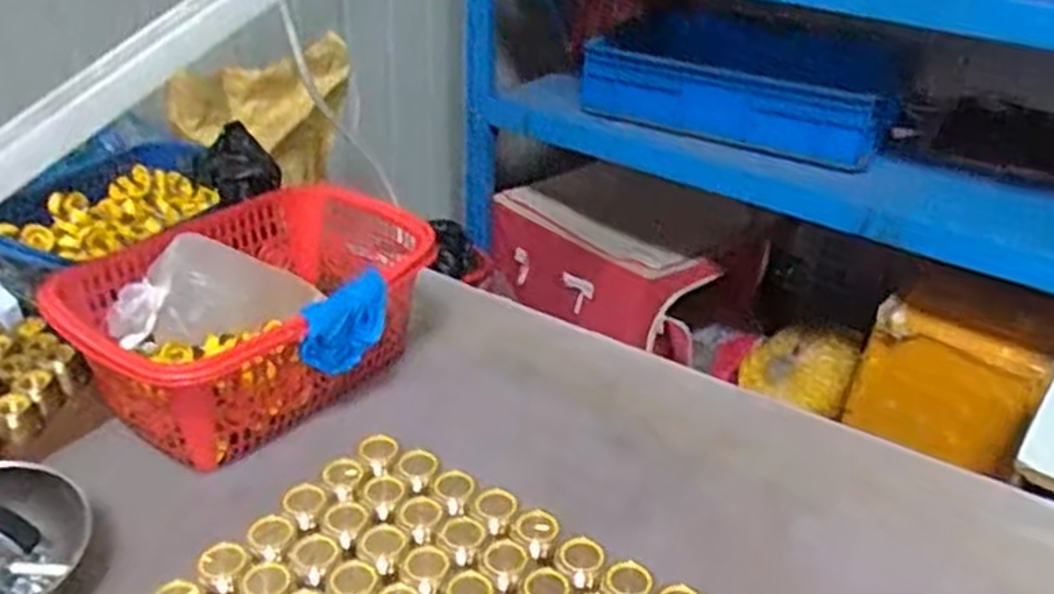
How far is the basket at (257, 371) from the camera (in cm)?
74.3
